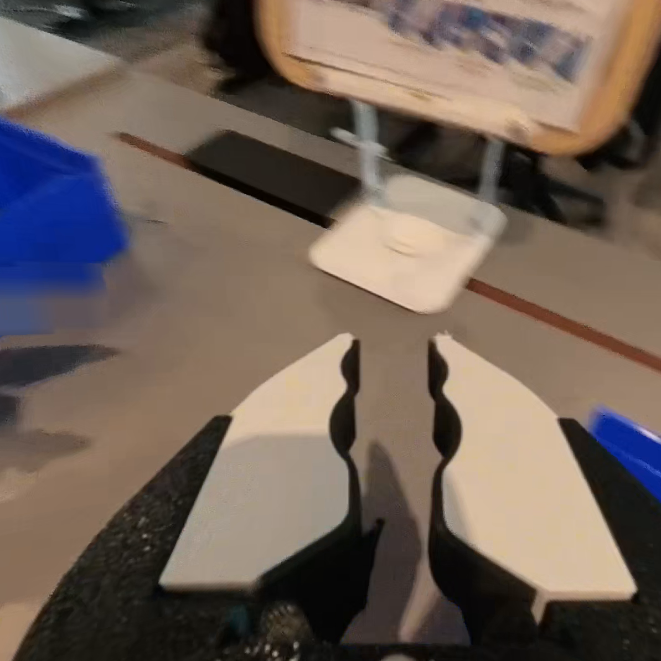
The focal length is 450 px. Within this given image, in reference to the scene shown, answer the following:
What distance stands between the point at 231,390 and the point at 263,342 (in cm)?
6.1

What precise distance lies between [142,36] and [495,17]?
3.27 meters

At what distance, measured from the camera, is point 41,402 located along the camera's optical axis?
0.43 m

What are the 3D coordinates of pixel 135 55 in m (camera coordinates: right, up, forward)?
(-1.041, 1.499, 2.852)

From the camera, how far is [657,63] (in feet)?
3.54

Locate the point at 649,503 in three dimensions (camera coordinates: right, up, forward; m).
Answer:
(0.054, -0.030, 0.066)

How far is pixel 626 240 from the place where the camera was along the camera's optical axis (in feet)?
5.16

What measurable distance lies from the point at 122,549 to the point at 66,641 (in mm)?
13

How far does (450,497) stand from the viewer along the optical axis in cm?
7.2

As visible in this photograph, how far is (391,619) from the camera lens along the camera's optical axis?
0.932 feet

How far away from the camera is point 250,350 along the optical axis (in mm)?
453

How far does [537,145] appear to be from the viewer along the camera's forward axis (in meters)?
0.39

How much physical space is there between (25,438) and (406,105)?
437mm

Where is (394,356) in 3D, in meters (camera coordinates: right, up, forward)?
(0.067, -0.030, 0.435)

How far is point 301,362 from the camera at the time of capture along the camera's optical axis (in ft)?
0.37

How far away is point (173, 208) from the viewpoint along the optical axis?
0.61 metres
